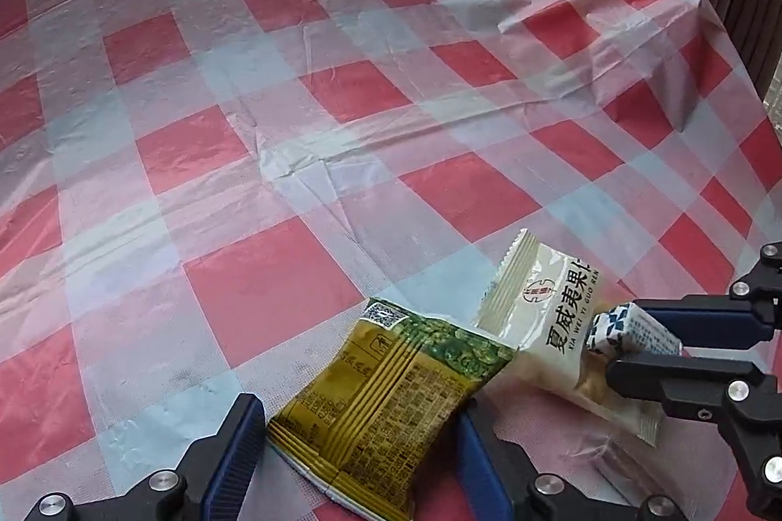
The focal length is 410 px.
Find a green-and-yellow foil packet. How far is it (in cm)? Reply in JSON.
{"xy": [363, 424], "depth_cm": 10.9}
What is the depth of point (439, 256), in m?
0.169
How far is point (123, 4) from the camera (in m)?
0.210
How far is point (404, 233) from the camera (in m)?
0.176
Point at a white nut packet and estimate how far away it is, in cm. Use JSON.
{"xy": [542, 300], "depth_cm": 13.2}
